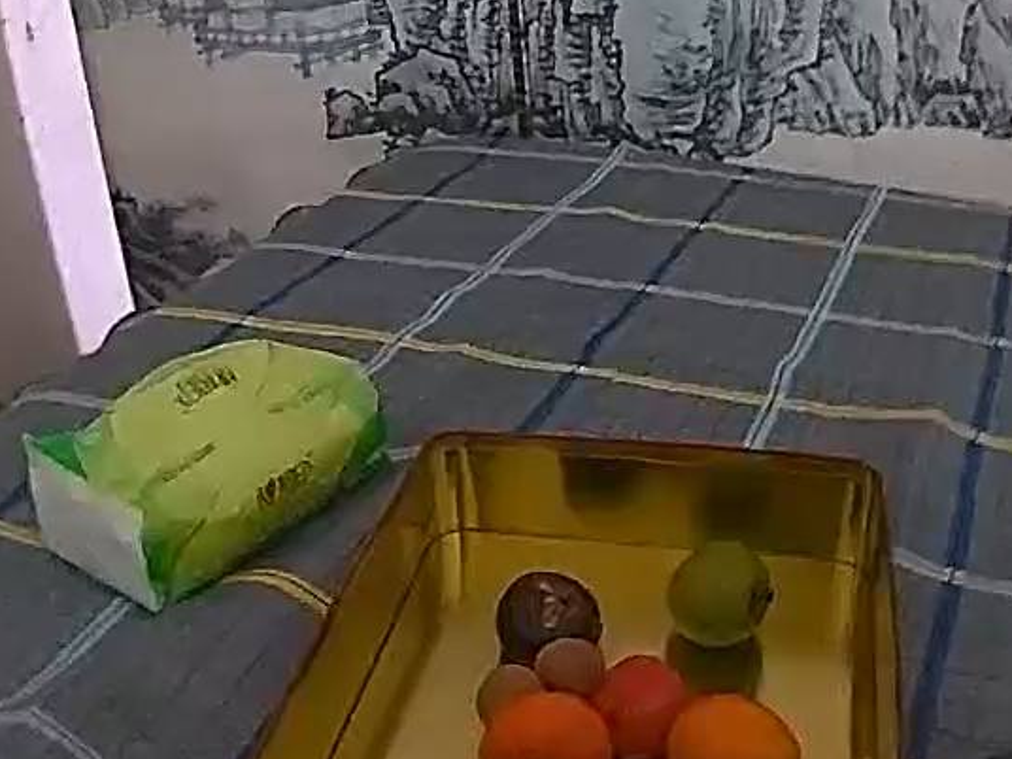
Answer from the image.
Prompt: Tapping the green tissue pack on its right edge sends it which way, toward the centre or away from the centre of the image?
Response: Away from the centre.

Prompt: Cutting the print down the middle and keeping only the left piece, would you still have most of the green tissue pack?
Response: Yes.

